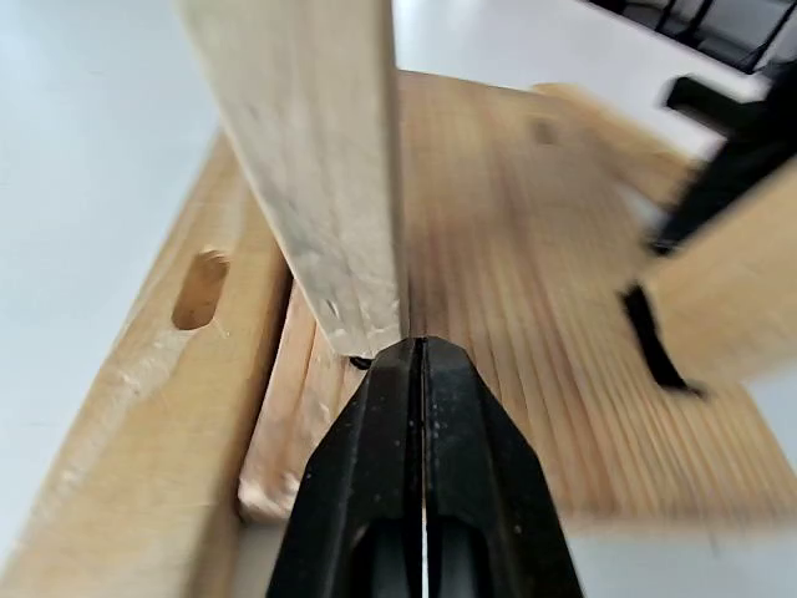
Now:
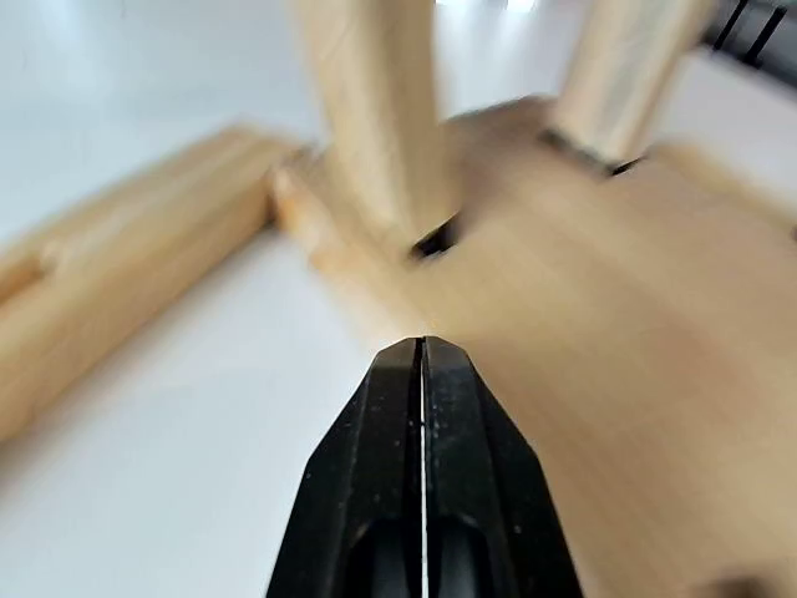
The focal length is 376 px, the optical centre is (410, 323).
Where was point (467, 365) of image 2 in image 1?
on the gripper
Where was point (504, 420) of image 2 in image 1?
on the gripper
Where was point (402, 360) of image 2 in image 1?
on the gripper
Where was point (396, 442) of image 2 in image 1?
on the gripper
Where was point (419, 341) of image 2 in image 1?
on the gripper
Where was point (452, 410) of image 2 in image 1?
on the gripper
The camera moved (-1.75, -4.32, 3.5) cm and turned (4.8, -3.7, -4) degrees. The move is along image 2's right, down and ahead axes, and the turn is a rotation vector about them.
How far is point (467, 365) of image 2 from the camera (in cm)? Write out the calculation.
Same point in image 1: it moves with the camera, so can't triangulate
Estimated depth ~ 7.5 cm
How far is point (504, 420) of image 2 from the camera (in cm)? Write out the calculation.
Same point in image 1: it moves with the camera, so can't triangulate
Estimated depth ~ 6.5 cm
